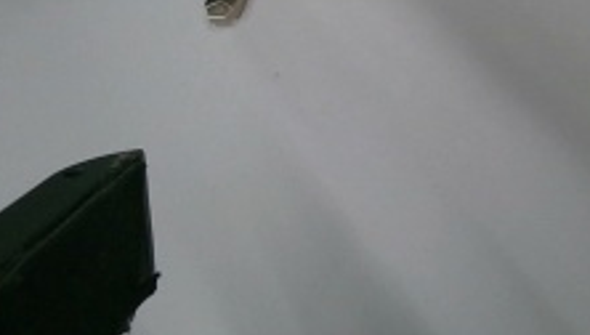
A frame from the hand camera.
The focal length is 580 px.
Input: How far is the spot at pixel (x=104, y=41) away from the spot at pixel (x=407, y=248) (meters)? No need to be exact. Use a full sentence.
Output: From the spot at pixel (x=104, y=41) to the spot at pixel (x=407, y=248) it is 0.14 meters.
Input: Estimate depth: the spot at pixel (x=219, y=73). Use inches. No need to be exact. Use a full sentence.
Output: Seen from the camera, the spot at pixel (x=219, y=73) lies at a depth of 8 inches.
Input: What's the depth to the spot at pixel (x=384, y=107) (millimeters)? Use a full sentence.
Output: In camera coordinates, the spot at pixel (x=384, y=107) has a depth of 171 millimeters.
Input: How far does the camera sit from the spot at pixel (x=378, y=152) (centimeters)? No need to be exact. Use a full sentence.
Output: The spot at pixel (x=378, y=152) lies at roughly 16 centimeters from the camera.
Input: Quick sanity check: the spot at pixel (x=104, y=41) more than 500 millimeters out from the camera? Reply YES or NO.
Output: NO
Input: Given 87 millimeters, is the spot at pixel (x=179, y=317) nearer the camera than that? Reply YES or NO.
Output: NO
